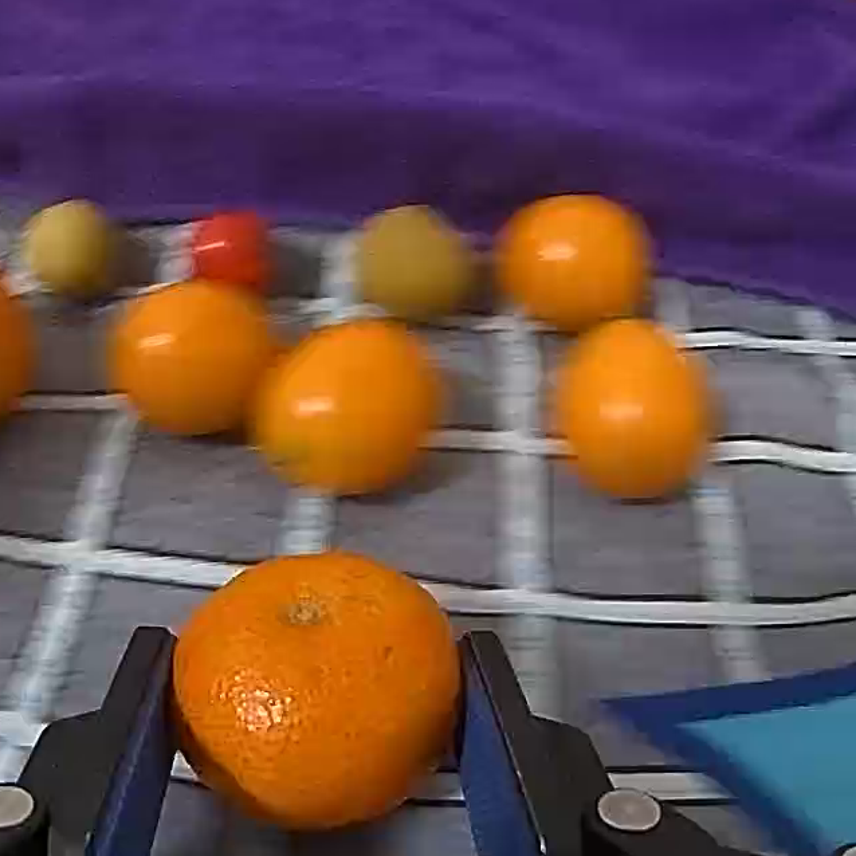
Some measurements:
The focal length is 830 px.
Which of the small red fruit located at [228, 242] or the orange located at [317, 678] has the larger y coordinate if y increases upward in the image?
the small red fruit

If this image were split down the middle into two tiles, which tile would hold the small red fruit located at [228, 242], left or right?
left

